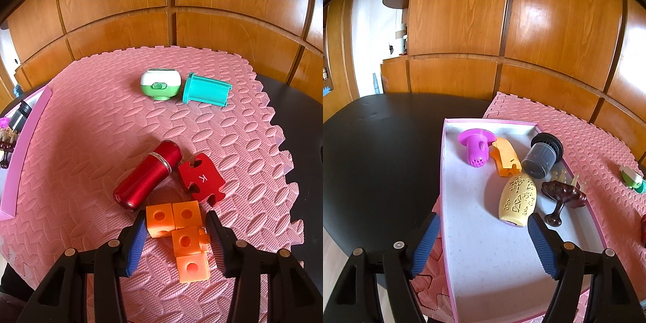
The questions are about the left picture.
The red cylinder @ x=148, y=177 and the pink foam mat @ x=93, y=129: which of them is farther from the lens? The pink foam mat.
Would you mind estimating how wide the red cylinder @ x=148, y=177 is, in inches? 0.9 in.
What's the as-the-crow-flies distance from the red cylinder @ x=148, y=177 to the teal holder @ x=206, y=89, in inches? 5.2 in.
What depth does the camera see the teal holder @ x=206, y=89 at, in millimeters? 167 mm.
